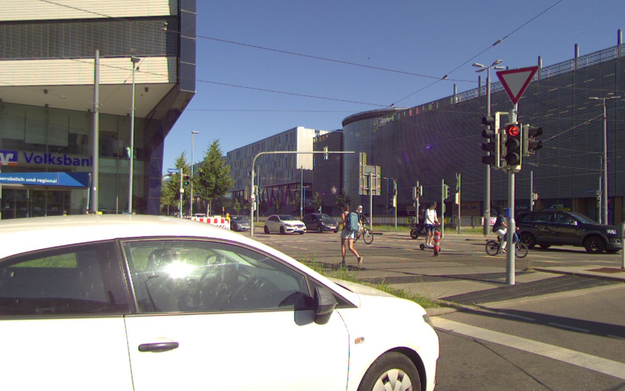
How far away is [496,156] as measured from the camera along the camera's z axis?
9434 mm

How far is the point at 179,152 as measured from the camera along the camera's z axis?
44.6m

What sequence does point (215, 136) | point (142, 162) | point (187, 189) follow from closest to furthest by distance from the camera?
point (142, 162) < point (215, 136) < point (187, 189)

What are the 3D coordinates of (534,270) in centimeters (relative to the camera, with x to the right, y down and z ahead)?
(528, 173, 1082)

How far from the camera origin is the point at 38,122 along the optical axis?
30.0m

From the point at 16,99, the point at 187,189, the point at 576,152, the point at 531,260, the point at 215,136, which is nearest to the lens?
the point at 531,260

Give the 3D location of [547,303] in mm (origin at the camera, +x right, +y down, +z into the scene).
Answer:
(3731, 1664, 7211)

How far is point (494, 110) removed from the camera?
9.53m

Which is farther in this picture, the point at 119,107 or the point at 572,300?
the point at 119,107

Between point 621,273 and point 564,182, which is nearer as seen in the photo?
point 621,273

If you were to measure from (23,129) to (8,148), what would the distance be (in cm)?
171

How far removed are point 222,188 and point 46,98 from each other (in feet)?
45.0

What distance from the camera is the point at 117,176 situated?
36.7 m

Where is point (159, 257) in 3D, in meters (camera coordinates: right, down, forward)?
(-1.02, 0.39, 2.85)

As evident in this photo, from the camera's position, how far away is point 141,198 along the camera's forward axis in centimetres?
3317

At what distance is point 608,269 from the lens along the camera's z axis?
10763 mm

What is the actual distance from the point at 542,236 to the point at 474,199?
61.1 meters

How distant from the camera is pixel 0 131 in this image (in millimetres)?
28754

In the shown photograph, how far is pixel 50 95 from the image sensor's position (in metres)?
28.0

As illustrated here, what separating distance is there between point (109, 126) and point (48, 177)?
6262 millimetres

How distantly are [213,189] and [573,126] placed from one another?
175 feet

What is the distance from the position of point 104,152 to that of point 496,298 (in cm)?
3479

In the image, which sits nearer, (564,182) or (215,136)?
(215,136)
